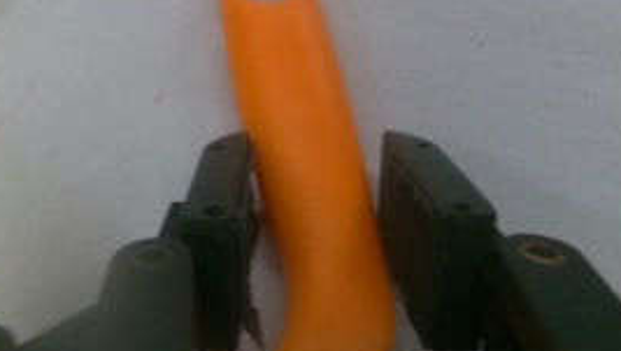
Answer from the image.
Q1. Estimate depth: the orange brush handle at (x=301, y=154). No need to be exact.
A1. 9 cm

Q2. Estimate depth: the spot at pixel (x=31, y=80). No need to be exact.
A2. 12 cm

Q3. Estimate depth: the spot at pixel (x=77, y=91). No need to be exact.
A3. 12 cm

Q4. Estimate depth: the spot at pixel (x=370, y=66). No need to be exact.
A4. 13 cm

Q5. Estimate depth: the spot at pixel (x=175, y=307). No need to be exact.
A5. 6 cm

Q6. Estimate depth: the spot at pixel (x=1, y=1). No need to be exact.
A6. 13 cm

